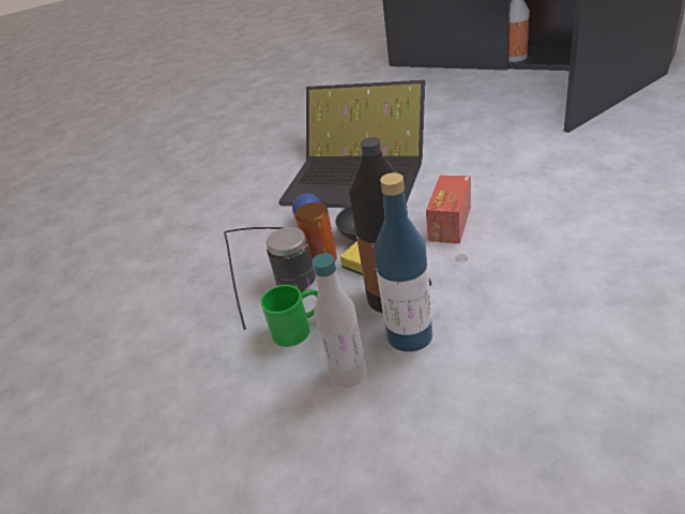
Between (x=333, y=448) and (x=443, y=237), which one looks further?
(x=443, y=237)

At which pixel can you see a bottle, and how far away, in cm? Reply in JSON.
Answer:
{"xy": [337, 326], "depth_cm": 77.9}

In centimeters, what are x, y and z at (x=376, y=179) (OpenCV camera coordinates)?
(5.0, -11.6, 82.8)

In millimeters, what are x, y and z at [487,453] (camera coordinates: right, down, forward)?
(191, 259, 743)

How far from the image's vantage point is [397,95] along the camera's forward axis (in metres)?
1.356

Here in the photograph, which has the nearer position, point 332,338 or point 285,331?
point 332,338

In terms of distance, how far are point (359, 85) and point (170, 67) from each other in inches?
53.16

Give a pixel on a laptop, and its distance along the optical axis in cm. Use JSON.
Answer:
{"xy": [354, 122], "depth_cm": 140.2}

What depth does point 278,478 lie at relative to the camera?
0.754 meters

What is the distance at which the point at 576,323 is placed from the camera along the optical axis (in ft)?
2.943

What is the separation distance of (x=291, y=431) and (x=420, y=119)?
83.9 centimetres

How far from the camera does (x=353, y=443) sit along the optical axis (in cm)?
78.1

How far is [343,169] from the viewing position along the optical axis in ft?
4.543

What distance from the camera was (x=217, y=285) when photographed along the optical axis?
3.653ft

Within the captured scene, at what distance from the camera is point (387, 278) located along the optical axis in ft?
2.673

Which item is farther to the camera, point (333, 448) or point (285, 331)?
point (285, 331)

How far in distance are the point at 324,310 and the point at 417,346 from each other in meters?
0.201

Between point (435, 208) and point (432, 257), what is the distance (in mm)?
95

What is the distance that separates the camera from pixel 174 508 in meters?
0.739

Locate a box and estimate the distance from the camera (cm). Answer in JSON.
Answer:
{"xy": [448, 209], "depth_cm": 106.5}
